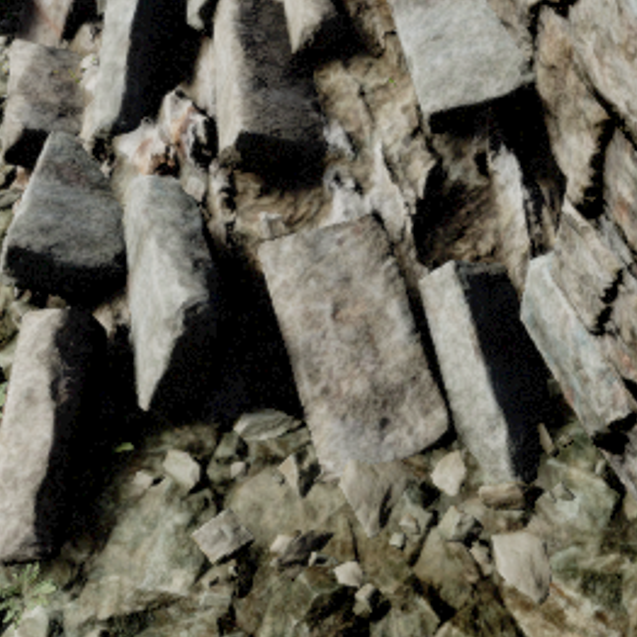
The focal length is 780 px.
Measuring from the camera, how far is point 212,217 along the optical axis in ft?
8.46

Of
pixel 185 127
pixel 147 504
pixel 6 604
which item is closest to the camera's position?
pixel 6 604

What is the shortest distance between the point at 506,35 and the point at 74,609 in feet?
6.52

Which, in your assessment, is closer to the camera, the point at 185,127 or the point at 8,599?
the point at 8,599

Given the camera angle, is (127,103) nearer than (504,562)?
No

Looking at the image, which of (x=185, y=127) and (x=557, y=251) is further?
(x=185, y=127)

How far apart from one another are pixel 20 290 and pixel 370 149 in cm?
126

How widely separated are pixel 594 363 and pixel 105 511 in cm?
133

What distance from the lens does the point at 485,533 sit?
6.41ft

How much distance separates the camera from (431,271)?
2.32 metres

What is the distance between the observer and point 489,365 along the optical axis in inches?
82.3

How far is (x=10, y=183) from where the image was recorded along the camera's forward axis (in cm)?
324

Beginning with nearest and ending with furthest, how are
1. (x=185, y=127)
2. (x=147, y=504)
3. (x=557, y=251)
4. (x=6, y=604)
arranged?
1. (x=557, y=251)
2. (x=6, y=604)
3. (x=147, y=504)
4. (x=185, y=127)

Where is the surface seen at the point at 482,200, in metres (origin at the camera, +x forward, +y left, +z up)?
(2.37, -0.52, 0.37)

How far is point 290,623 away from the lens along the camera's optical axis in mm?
1894

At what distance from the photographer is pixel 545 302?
1.92 meters

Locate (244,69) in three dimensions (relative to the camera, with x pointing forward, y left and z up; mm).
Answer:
(2550, 221, 809)

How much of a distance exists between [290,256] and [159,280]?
1.22ft

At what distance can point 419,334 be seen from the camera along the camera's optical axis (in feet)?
7.30

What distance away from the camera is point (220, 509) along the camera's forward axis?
2128mm

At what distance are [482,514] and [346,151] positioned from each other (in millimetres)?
1212

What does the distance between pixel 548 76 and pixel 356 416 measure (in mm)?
1134

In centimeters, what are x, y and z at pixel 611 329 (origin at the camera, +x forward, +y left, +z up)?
(167, -66, -2)
